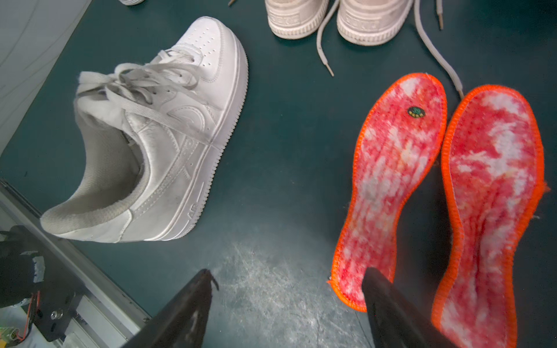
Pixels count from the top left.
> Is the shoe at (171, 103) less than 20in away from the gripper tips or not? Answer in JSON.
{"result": true}
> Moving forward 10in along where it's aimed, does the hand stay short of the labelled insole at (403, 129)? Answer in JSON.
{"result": false}
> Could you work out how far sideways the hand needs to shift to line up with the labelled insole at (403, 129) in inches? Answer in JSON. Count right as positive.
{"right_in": 5}
